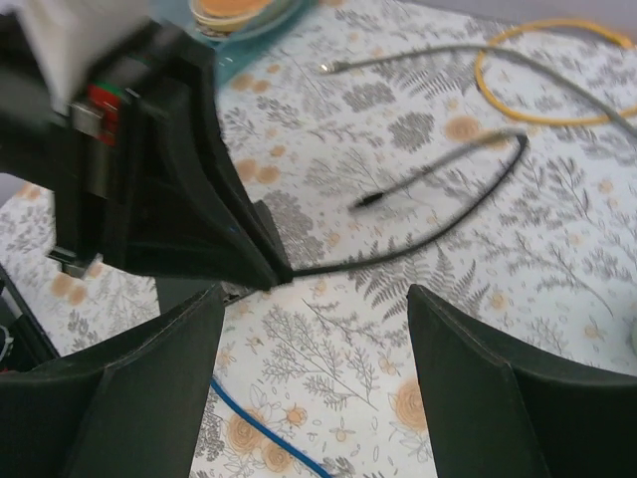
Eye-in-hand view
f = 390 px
(1) Which sits further from the lens, point column 453, row 143 or point column 558, row 347?
Solution: point column 453, row 143
(2) Is point column 23, row 67 at a shallower depth than point column 607, row 192?
Solution: Yes.
(3) Compare the depth of point column 176, row 231 and point column 598, row 272; which is closer to the camera?
Solution: point column 176, row 231
(4) What's the depth to point column 619, row 253? I need it in inches. Digits only.
Solution: 14
